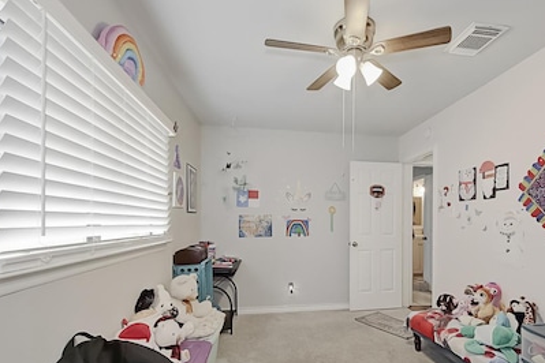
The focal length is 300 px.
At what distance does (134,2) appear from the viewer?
205 cm

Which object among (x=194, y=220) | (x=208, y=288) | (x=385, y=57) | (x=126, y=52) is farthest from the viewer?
(x=194, y=220)

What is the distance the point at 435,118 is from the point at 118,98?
10.7 ft

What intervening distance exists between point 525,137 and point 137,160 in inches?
114

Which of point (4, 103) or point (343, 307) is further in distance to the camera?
point (343, 307)

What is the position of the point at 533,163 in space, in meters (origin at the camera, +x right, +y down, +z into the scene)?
(2.03, -0.14, 2.06)

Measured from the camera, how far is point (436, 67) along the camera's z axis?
2441mm

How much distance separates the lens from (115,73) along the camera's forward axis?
179cm

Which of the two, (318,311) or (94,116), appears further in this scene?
(318,311)

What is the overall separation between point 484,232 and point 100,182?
301 cm

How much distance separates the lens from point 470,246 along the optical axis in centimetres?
265

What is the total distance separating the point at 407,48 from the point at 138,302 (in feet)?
7.64

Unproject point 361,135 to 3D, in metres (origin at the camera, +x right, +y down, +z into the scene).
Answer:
(1.36, -0.63, 4.34)

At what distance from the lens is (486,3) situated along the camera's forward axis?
174cm

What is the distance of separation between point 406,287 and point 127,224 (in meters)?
3.71

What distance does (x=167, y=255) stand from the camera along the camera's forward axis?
9.00ft

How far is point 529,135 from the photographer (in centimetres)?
213

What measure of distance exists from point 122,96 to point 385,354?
288 centimetres

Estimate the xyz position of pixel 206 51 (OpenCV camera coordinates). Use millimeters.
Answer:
(-439, -929, 2483)

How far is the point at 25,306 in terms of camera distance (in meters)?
1.08

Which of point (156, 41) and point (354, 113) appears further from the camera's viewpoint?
point (354, 113)

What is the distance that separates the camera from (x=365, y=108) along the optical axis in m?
3.38

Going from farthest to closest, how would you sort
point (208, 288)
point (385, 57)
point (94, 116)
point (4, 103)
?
point (208, 288)
point (385, 57)
point (94, 116)
point (4, 103)
